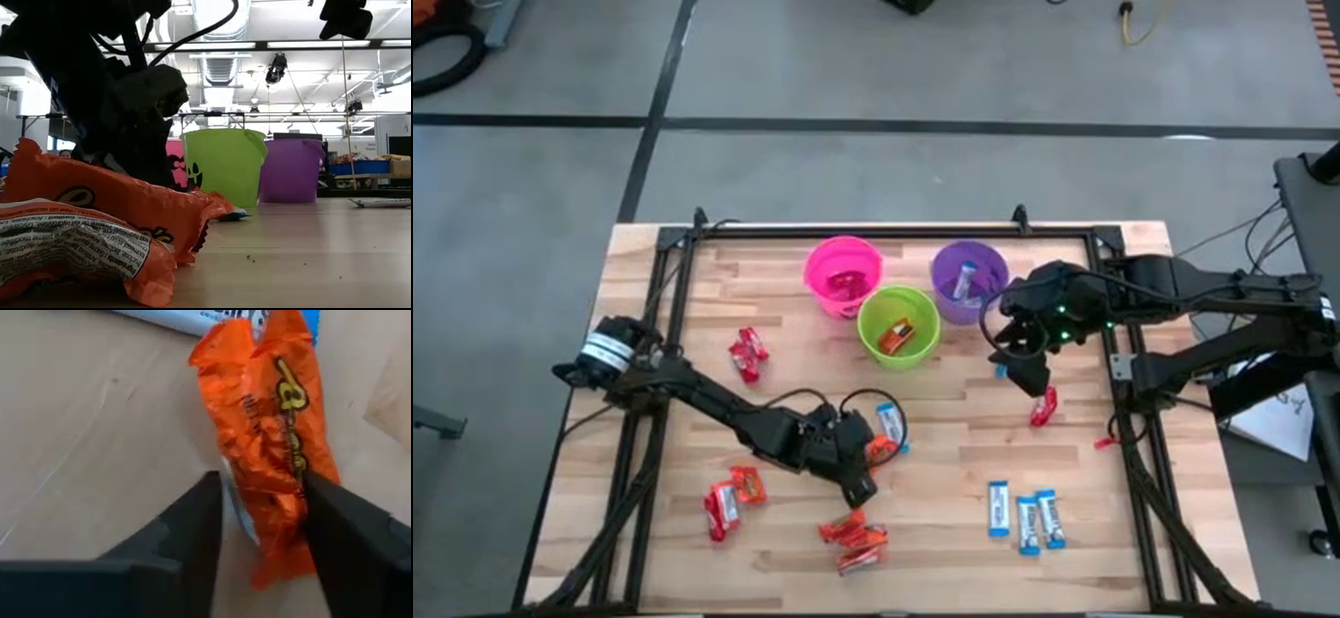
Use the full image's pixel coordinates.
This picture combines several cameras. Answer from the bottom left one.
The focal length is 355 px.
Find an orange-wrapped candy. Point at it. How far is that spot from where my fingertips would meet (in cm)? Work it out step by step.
Where the fingertips would meet: pixel (263, 487), depth ≈ 11.0 cm
Orange-wrapped candy: pixel (271, 433), depth ≈ 9.4 cm
Forward = object depth − fingertip depth = 9.4 − 11.0 = -1.6 cm
Right of the fingertips ≈ 0.1 cm
Down from the fingertips ≈ -1.7 cm
Straight-line distance = √(forward² + right² + down²) = √((-1.6)² + 0.1² + (-1.7)²) = 2.3 cm
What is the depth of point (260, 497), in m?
0.096
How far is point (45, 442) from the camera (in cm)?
10.5
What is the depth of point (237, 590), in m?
0.108
